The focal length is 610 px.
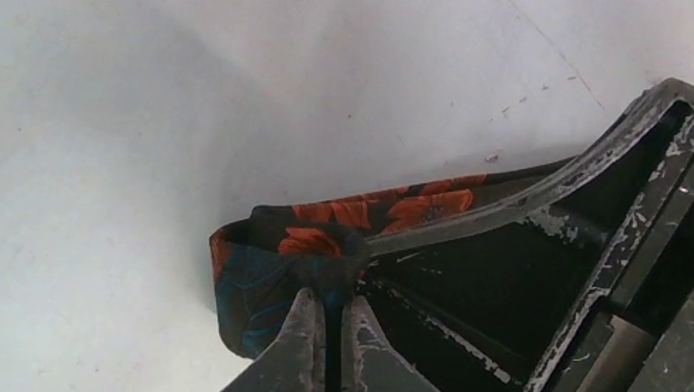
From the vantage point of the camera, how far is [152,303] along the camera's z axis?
19.1 centimetres

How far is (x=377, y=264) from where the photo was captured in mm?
162

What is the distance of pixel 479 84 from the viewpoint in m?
0.259

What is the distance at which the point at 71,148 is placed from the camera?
17.7 centimetres

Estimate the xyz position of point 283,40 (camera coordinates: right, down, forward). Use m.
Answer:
(-0.021, -0.052, 0.211)

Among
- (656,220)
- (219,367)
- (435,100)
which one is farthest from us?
(435,100)

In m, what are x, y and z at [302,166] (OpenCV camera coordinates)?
(-0.016, -0.010, 0.217)

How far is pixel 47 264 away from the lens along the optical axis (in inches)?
6.88

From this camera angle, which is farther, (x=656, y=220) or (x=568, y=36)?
(x=568, y=36)

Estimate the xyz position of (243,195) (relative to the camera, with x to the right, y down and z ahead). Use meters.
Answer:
(-0.035, 0.000, 0.205)

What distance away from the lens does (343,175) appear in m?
0.226

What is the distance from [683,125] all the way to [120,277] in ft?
0.510

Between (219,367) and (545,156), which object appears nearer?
(219,367)

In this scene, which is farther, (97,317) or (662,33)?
(662,33)

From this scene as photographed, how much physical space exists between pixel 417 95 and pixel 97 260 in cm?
13.2

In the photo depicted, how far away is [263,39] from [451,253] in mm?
101

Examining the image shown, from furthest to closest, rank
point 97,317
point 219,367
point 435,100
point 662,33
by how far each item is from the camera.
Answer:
point 662,33, point 435,100, point 219,367, point 97,317

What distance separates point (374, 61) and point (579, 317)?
0.132 metres

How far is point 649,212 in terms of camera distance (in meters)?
0.125

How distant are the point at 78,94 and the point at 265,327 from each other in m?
0.086

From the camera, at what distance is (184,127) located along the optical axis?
0.194 meters

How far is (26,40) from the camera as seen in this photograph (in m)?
0.170

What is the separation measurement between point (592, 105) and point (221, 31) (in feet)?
0.615
